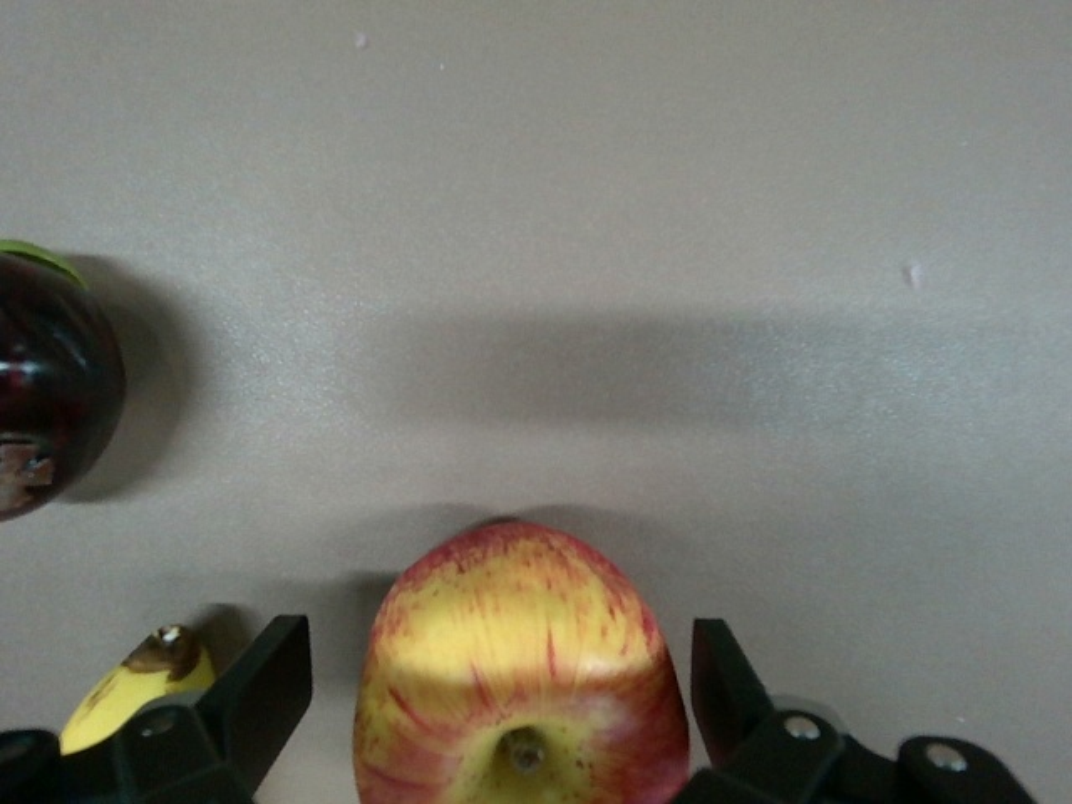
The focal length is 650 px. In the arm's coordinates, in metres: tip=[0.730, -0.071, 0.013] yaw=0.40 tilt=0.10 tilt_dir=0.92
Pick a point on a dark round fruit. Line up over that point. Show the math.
Dark round fruit: pixel (42, 402)
Going straight down, the gripper lands at: (500, 654)
Error right in the image ≈ -0.091 m
Error up in the image ≈ 0.067 m
Image right, in the arm's axes = (cos(yaw), sin(yaw)) = (cos(0.40), sin(0.40)) = (0.921, 0.389)
Image up, in the arm's axes = (-sin(yaw), cos(yaw)) = (-0.389, 0.921)
Move = error right · image right + error up · image up = -0.091 · (0.921, 0.389) + 0.067 · (-0.389, 0.921) = (-0.110, 0.026) m
Goal = tip + move = (0.730, -0.071) + (-0.110, 0.026) = (0.620, -0.045) m
Length of the move = √((-0.110)² + 0.026²) = 0.113 m
Already lined up (within 0.02 m)? 0.113 ≥ 0.02, so no
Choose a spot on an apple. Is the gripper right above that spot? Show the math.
Apple: pixel (521, 670)
Going straight down, the gripper lands at: (500, 654)
Error right in the image ≈ 0.003 m
Error up in the image ≈ 0.017 m (measured parallel to the ground, though from here the point appears below the landing spot)
Image right, in the arm's axes = (cos(yaw), sin(yaw)) = (cos(0.40), sin(0.40)) = (0.921, 0.389)
Image up, in the arm's axes = (-sin(yaw), cos(yaw)) = (-0.389, 0.921)
Move = error right · image right + error up · image up = 0.003 · (0.921, 0.389) + 0.017 · (-0.389, 0.921) = (-0.004, 0.017) m
Goal = tip + move = (0.730, -0.071) + (-0.004, 0.017) = (0.726, -0.054) m
Length of the move = √((-0.004)² + 0.017²) = 0.017 m
Lined up (within 0.02 m)? 0.017 < 0.02, so yes
